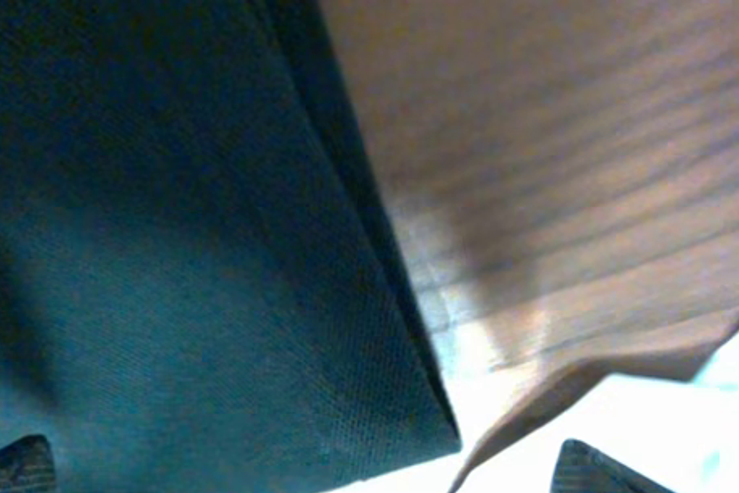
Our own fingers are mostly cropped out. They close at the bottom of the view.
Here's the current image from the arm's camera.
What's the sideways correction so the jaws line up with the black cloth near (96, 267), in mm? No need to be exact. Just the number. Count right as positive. -36
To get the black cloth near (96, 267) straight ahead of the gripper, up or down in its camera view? up
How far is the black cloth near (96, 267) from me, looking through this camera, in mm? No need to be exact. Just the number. 93
